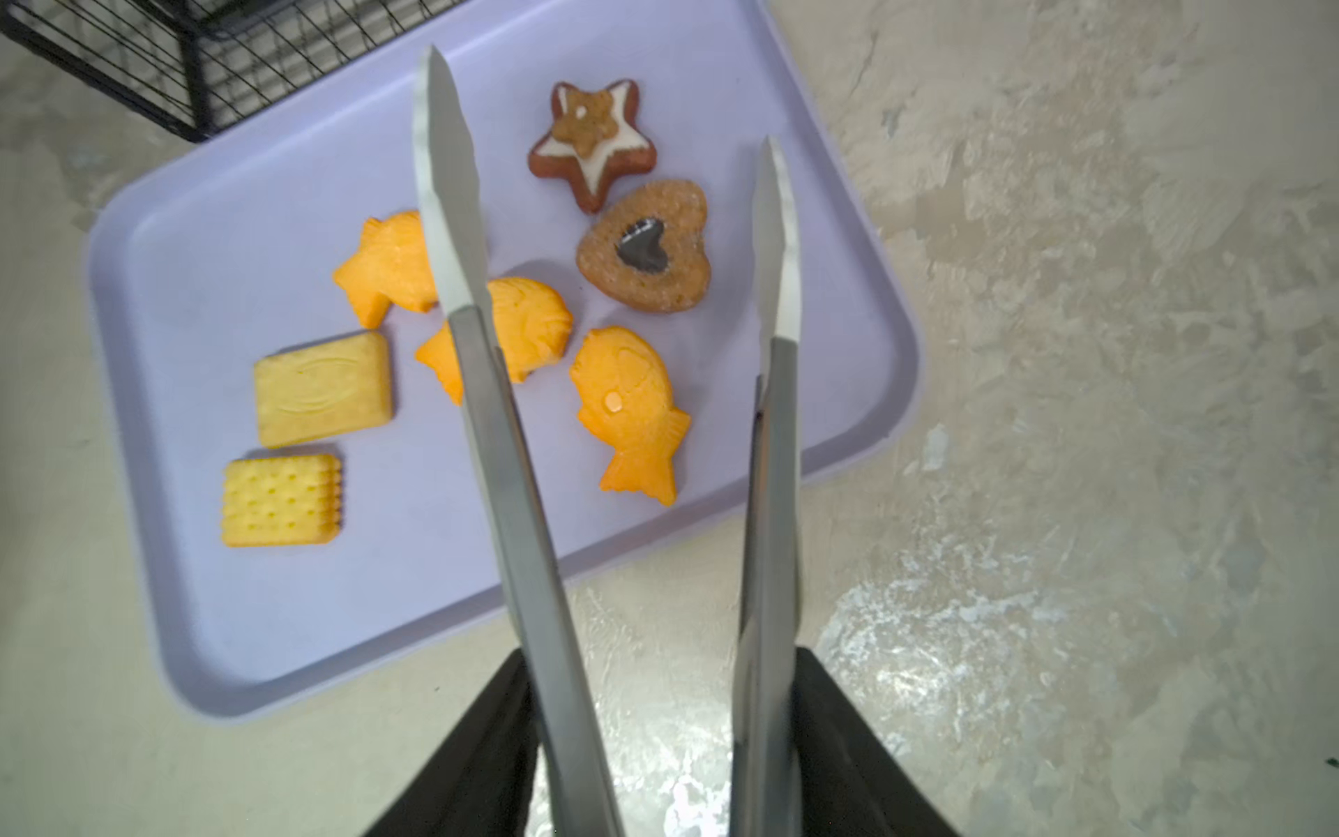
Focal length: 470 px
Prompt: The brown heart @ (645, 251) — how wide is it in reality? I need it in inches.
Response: About 1.9in

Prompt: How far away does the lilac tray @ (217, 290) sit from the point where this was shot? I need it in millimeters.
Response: About 220mm

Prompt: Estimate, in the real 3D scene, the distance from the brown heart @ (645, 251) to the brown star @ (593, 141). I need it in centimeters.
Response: About 4.8cm

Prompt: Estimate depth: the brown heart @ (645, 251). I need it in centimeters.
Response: About 18.1cm

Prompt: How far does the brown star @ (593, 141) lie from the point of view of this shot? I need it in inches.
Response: About 7.3in

